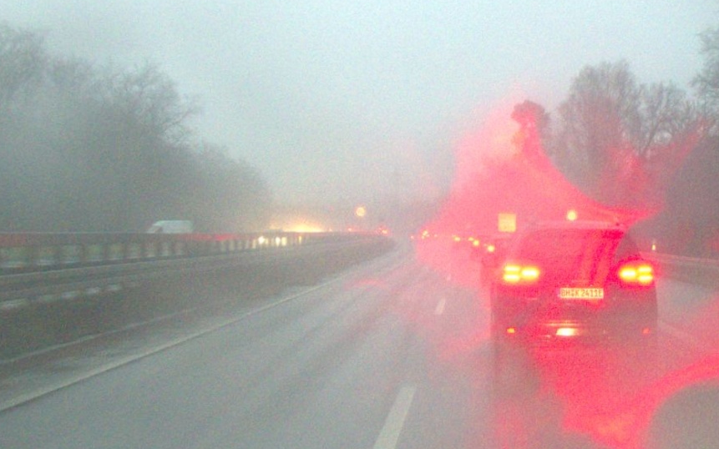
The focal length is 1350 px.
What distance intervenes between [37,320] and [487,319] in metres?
8.40

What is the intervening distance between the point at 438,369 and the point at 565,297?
1448 mm

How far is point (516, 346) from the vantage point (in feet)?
44.4

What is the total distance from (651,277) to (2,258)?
9304mm

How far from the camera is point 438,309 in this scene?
13566 mm

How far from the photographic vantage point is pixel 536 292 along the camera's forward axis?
13.4 m

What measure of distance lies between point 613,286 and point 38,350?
690 cm

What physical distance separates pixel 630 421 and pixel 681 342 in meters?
0.93

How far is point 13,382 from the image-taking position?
14.8 metres

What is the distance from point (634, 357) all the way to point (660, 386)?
1.29 feet

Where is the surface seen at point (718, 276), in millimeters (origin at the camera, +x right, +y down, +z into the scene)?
(3611, 500, 13289)

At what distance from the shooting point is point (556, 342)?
1340 centimetres

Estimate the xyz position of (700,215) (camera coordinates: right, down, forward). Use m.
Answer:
(3.41, -0.09, 13.25)

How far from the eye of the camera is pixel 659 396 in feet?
43.5

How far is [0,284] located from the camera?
18.2 meters

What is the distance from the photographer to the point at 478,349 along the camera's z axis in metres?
13.7

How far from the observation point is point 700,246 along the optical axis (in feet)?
43.6

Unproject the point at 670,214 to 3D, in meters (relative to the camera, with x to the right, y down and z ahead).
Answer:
(3.12, -0.09, 13.28)
